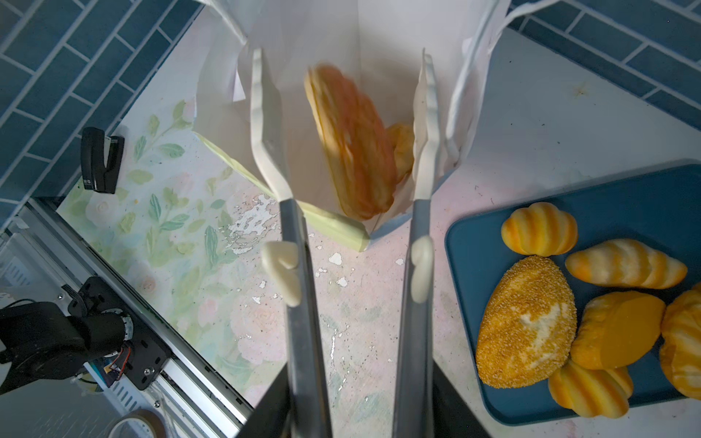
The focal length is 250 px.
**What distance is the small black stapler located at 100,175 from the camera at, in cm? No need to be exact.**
44 cm

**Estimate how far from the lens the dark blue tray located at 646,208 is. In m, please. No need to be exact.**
0.35 m

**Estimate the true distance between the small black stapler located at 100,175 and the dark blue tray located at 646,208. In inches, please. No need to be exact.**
34 in

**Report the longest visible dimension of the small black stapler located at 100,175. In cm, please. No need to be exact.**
10 cm

